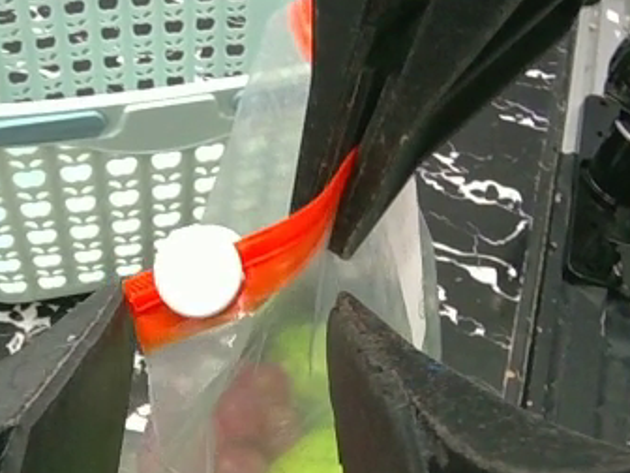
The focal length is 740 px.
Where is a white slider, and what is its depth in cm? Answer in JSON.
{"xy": [199, 271], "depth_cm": 12.3}
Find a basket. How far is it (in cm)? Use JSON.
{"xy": [25, 81], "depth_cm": 50.5}
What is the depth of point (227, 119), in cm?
33.6
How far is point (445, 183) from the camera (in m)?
0.531
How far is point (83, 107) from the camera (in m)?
0.310
